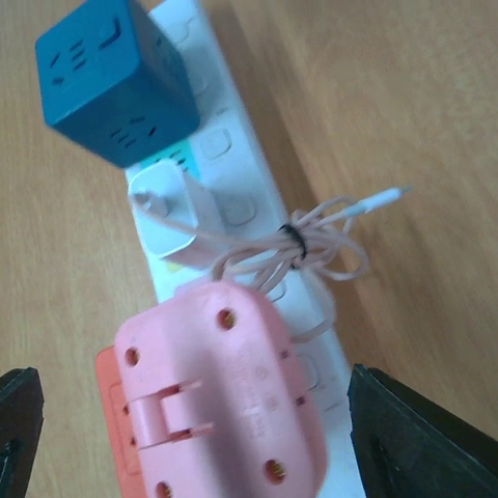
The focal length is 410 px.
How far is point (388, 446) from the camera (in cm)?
7.6
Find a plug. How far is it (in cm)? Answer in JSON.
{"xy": [117, 95], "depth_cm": 18.8}
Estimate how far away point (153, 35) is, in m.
0.20
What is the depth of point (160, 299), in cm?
22.0
